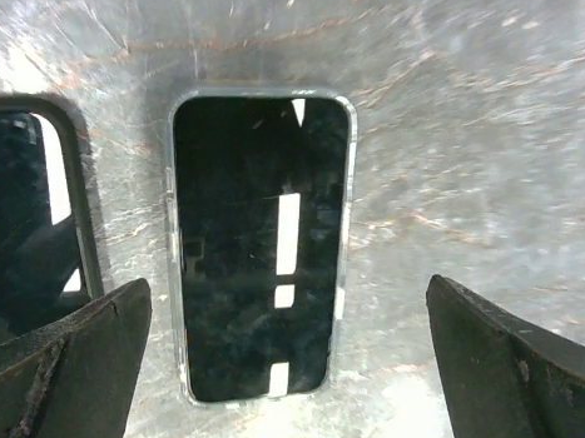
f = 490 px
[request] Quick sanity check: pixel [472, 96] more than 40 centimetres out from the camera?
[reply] no
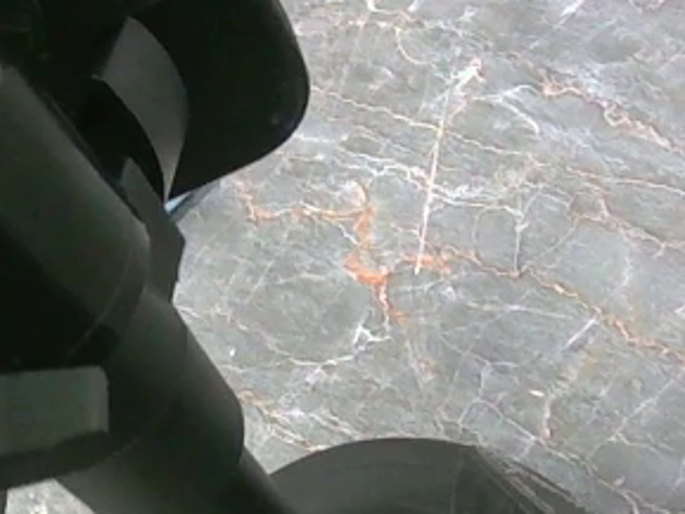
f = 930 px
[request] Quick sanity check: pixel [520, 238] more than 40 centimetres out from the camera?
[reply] no
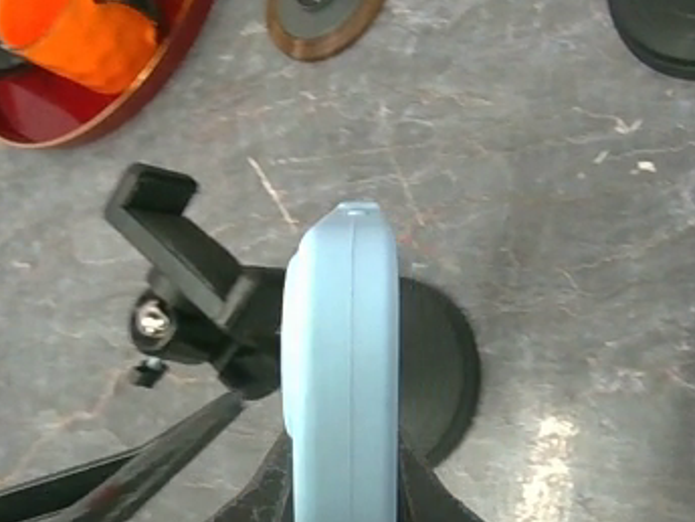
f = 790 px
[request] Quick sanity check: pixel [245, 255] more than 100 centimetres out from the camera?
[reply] no
